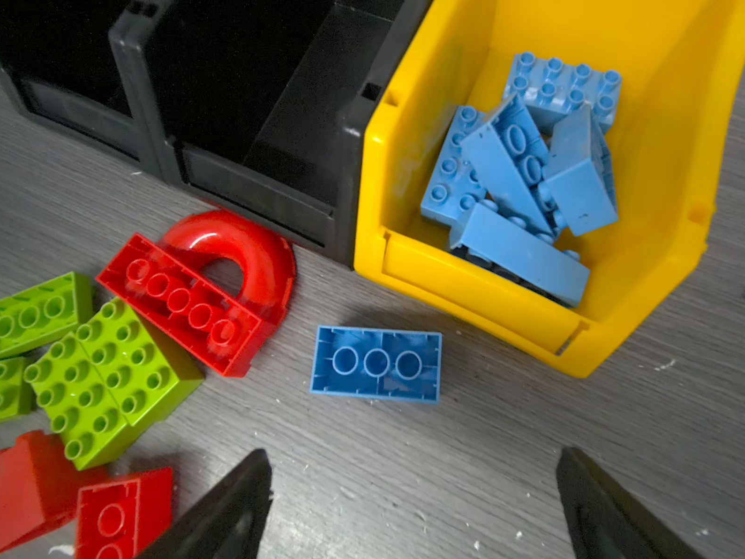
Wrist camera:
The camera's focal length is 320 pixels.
side offset from the fingertips to the yellow bin at (676, 48): 0.130 metres right
side offset from the fingertips to the blue brick at (369, 362): 0.023 metres left
hand-cam up/down offset from the gripper axis to the yellow bin at (676, 48): 0.115 metres up
